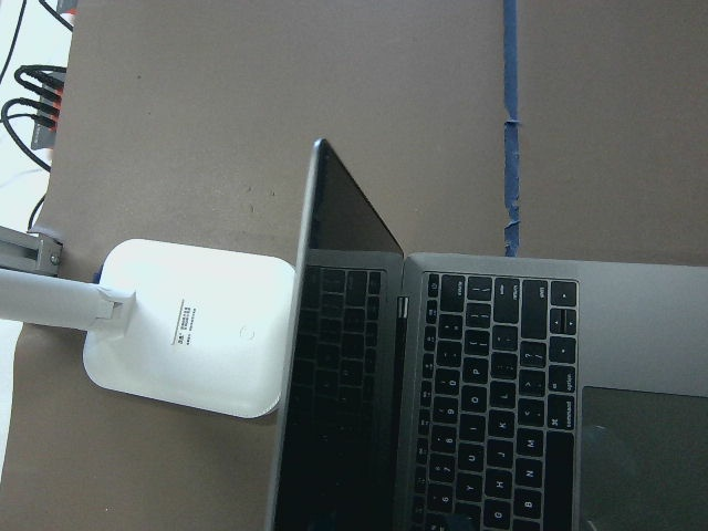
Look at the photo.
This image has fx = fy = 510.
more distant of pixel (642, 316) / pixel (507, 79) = pixel (507, 79)
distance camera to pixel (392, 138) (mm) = 406
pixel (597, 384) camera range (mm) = 341
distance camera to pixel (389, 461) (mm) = 347
